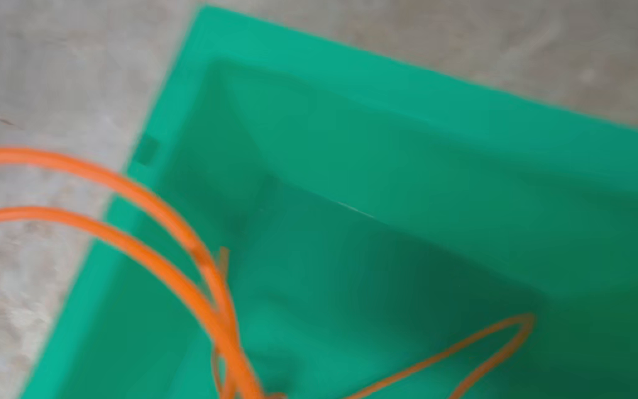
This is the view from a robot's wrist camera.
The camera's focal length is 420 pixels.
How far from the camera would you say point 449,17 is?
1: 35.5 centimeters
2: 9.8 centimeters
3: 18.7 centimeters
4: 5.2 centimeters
3: 18.7 centimeters
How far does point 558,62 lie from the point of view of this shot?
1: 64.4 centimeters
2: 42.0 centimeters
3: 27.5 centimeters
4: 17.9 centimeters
4: 17.9 centimeters
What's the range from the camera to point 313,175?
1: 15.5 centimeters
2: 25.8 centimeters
1: 15.5 centimeters
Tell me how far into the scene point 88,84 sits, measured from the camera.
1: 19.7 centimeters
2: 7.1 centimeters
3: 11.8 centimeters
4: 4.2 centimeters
1: 19.7 centimeters
